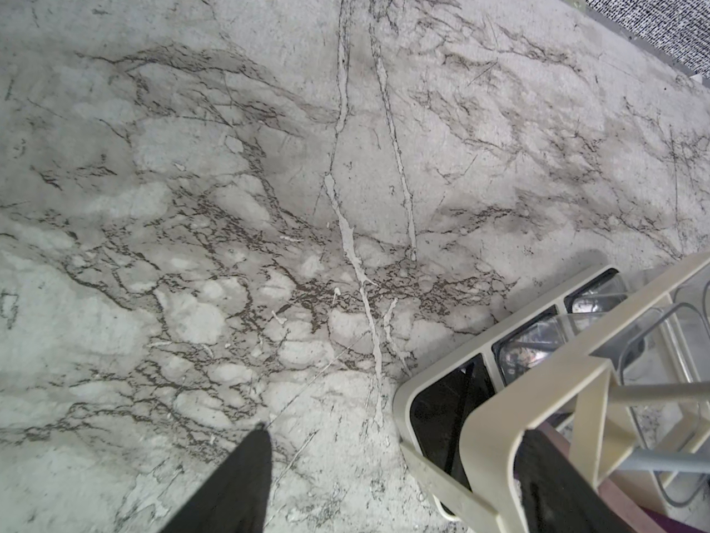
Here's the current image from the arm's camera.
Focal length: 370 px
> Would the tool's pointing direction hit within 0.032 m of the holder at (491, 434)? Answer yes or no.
No.
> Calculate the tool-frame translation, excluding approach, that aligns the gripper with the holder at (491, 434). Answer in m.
0.041 m right; 0.047 m down.
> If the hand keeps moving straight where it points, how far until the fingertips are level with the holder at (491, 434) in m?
0.039 m.
